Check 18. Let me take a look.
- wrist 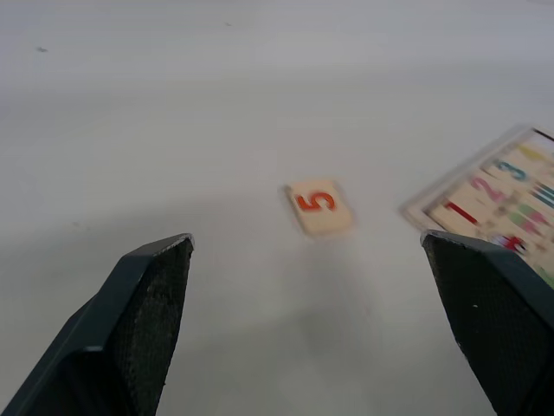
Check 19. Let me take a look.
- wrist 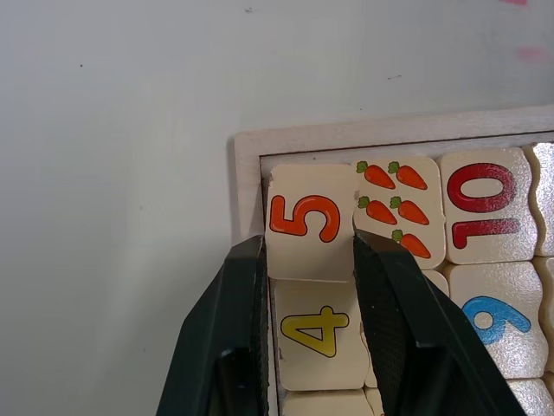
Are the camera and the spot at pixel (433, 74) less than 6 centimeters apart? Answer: No
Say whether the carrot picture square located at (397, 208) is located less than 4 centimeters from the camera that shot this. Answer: No
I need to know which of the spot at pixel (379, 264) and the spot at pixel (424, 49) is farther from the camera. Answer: spot at pixel (424, 49)
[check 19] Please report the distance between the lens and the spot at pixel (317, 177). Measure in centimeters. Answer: 10.4
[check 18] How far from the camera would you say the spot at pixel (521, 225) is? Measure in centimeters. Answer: 18.7
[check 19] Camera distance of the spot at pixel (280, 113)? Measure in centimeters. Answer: 11.4
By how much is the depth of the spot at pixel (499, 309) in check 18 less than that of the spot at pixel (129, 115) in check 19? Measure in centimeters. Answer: 4.7
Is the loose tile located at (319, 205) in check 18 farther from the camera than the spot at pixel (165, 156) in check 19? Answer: Yes
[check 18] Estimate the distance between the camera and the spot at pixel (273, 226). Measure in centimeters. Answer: 16.4
